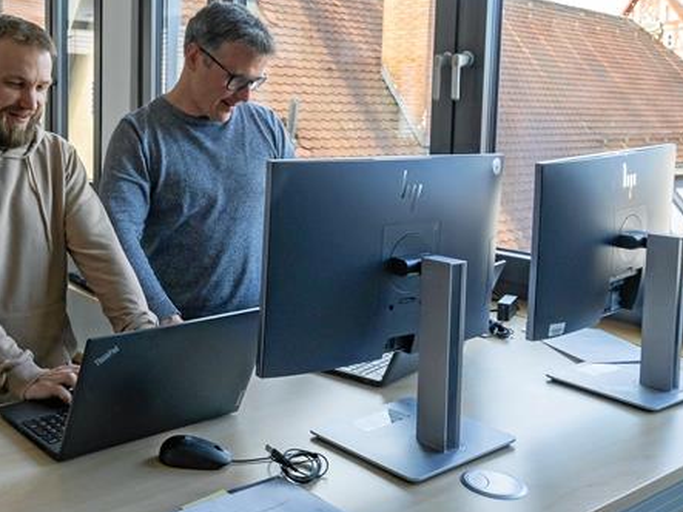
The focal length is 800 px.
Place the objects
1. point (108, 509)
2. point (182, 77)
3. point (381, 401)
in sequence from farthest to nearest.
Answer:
1. point (182, 77)
2. point (381, 401)
3. point (108, 509)

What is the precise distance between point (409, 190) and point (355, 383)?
50 cm

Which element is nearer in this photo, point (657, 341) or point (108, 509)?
point (108, 509)

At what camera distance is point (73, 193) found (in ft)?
5.64

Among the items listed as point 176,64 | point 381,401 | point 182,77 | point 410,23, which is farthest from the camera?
point 176,64

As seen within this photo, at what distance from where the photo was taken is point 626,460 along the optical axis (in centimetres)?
145

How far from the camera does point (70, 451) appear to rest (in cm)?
122

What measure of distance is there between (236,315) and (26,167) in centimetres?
66

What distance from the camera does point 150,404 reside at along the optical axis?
130cm

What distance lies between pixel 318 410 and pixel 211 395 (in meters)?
0.23

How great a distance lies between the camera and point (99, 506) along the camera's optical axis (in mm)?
1115

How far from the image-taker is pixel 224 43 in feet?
6.33

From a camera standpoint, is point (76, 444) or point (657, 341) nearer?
point (76, 444)

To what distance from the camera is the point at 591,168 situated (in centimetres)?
165

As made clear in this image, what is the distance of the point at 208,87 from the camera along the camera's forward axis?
6.54 ft

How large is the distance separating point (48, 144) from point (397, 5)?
144cm

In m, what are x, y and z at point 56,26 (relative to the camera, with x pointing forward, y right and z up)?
(4.41, -1.70, 1.36)

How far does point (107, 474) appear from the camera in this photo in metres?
1.21

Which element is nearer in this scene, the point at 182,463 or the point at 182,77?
the point at 182,463

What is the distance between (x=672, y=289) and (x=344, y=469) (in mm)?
816

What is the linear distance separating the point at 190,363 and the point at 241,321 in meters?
0.11

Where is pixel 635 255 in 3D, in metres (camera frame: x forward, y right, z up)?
(1.84, 0.59, 0.01)

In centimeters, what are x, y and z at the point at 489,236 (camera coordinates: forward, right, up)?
(157, 26, 4)
